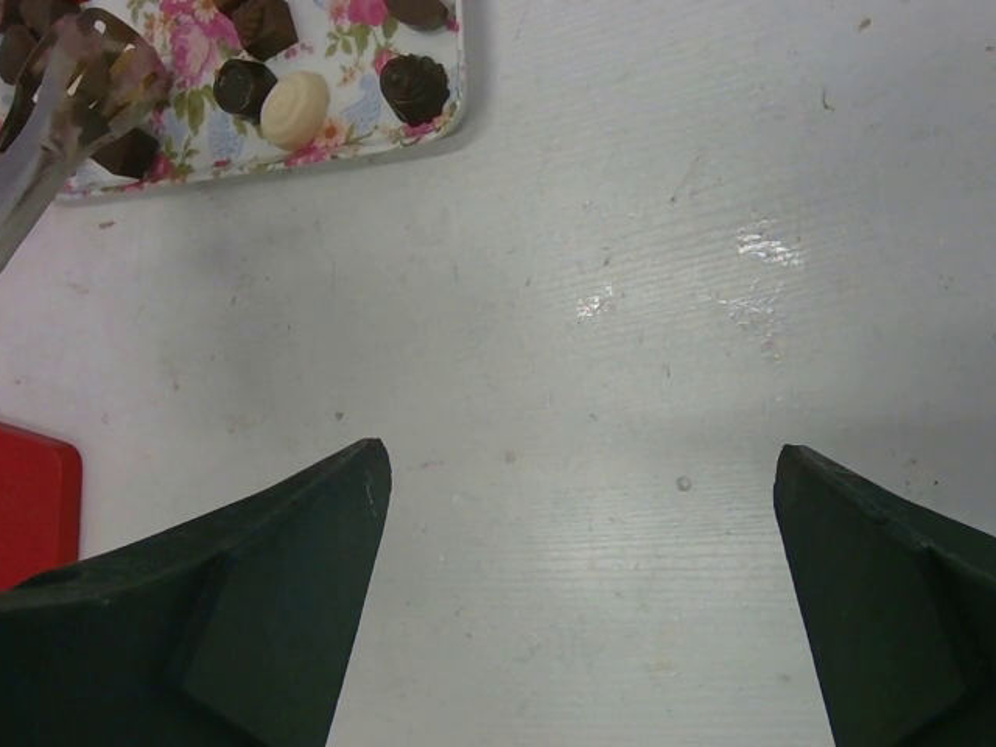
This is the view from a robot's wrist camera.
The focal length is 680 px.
Operator: Teleop check — nudging the hand 300mm forward, would it still be short of the flower-print tray at (354, 38)? Yes or no?
Robot: no
Operator: Please say if the flower-print tray at (354, 38) is on the left or right of the tool.
Robot: left
